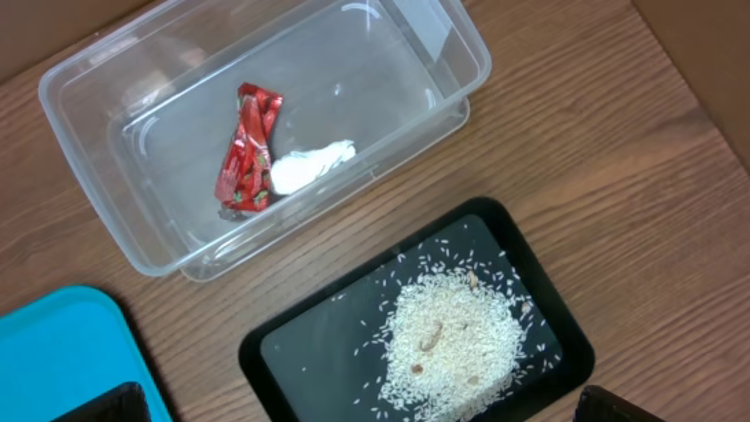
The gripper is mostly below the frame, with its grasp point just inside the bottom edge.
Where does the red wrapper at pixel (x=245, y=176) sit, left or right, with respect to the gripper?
Left
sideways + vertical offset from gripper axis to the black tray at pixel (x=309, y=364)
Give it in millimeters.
Left: 48 mm / down: 207 mm
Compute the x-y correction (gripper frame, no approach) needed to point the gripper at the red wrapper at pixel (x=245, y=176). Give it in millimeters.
Left: 105 mm / down: 39 mm
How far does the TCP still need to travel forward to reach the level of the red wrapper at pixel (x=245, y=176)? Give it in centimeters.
31.8 cm
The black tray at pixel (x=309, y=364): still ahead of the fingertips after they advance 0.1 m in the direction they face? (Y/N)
Y
